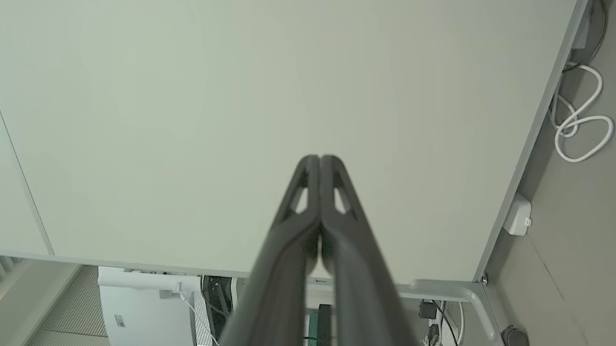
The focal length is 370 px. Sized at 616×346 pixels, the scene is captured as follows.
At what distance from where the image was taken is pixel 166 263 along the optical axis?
101.0 centimetres

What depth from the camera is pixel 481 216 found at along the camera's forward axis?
2.867ft

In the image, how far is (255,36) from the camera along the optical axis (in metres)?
0.663

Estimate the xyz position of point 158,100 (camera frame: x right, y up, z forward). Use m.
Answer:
(-0.306, 0.148, 0.745)

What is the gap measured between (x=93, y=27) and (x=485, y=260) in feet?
3.429

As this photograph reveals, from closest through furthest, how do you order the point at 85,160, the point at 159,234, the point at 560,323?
the point at 560,323 < the point at 85,160 < the point at 159,234

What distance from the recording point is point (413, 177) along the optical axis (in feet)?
2.687

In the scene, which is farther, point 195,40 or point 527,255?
point 527,255

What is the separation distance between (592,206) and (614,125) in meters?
0.156

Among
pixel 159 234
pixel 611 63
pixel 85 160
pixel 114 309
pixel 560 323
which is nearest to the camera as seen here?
pixel 611 63

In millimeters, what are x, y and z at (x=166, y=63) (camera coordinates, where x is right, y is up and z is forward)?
(-274, 212, 699)

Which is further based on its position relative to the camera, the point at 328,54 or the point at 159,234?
the point at 159,234

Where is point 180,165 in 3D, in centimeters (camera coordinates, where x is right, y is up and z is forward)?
(-28.7, 1.8, 83.2)

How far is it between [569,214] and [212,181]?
77.1 centimetres

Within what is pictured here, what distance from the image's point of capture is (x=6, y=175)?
0.876 meters

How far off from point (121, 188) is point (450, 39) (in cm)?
79.4

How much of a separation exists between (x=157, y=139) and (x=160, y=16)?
263mm

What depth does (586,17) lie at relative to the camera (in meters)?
0.635

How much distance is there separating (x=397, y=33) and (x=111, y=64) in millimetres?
552

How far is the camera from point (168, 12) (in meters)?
0.646

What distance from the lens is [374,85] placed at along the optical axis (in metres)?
0.702

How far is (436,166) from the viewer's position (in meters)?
0.800

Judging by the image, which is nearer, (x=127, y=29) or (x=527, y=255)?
(x=127, y=29)
